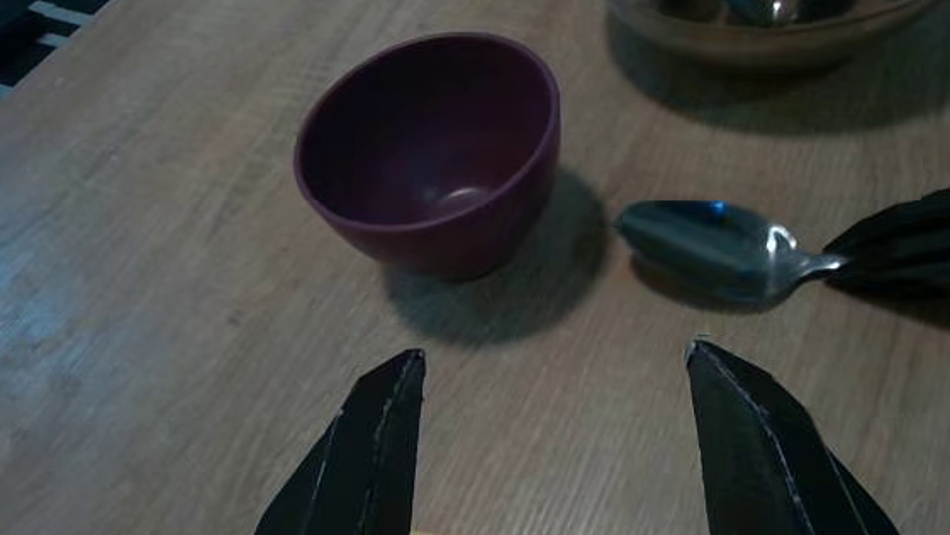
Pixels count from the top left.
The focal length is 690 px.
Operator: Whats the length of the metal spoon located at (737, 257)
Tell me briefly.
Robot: I'd guess 7.0cm.
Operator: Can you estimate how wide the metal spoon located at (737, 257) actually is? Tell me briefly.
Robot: 3.8cm, roughly.
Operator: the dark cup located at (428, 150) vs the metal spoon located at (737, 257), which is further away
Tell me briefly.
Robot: That's the dark cup.
